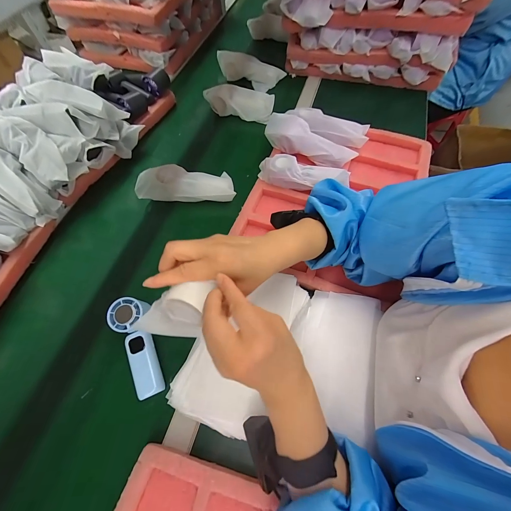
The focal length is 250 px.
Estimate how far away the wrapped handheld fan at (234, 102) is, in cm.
67.5
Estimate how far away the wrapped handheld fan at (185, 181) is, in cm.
54.2
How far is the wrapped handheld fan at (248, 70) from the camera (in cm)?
75.4
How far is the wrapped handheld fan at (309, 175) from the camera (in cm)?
51.1
